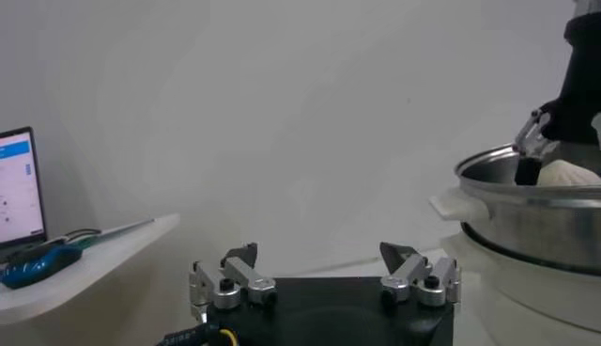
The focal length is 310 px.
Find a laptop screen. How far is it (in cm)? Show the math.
Pixel: (14, 184)
Opposite edges: (9, 131), (24, 244)
Apparent size = √((24 − 9)² + (244 − 131)²) = 114 px
Real size ≈ 23.0 cm
Distance from the camera = focal length × real size / apparent size = 310 × 23.0 / 114 = 62.5 cm
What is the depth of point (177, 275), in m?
0.726
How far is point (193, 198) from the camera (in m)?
0.693
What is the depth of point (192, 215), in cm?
69.9
